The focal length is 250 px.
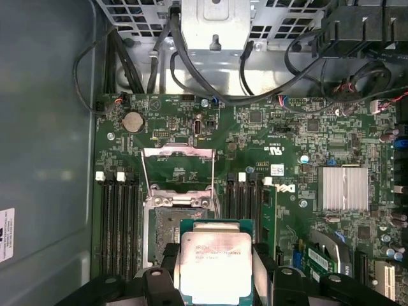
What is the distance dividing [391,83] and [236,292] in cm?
25.4

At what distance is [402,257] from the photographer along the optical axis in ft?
0.797

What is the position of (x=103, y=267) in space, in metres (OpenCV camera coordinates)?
(-0.099, 0.110, 0.250)

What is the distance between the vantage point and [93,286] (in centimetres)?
10.0

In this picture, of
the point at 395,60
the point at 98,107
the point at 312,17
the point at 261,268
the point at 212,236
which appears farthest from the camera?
the point at 98,107

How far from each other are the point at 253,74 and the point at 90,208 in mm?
217

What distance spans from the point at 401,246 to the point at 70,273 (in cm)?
31.4

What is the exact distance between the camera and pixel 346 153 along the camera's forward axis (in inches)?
9.91

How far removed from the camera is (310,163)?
252 mm

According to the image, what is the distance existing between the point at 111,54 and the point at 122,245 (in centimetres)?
20.2

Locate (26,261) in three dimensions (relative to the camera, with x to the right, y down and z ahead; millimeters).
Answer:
(-116, 70, 165)

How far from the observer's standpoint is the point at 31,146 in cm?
16.5

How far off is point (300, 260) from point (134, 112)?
214mm

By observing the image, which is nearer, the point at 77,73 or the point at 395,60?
the point at 395,60

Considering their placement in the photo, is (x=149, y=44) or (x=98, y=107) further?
(x=149, y=44)

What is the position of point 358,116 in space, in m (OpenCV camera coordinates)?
(0.158, -0.039, 0.253)

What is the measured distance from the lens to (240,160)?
253mm

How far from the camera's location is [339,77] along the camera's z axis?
25.3 centimetres

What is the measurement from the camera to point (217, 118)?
256 mm

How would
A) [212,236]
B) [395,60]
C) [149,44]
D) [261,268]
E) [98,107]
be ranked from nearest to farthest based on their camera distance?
1. [261,268]
2. [212,236]
3. [395,60]
4. [98,107]
5. [149,44]

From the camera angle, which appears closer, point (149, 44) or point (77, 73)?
point (77, 73)

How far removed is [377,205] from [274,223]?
11.6 cm

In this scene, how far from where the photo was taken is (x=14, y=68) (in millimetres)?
145
